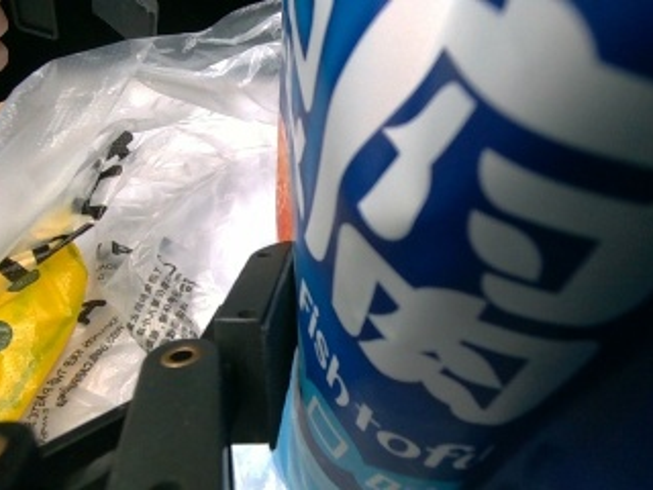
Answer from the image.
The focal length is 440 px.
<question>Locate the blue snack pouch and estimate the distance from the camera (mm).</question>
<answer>(533, 235), 30 mm</answer>
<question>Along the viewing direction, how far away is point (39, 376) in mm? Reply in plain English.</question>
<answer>About 160 mm from the camera.</answer>
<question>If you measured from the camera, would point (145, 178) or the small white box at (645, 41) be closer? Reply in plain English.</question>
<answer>This image doesn't seem to have a small white box in it.</answer>
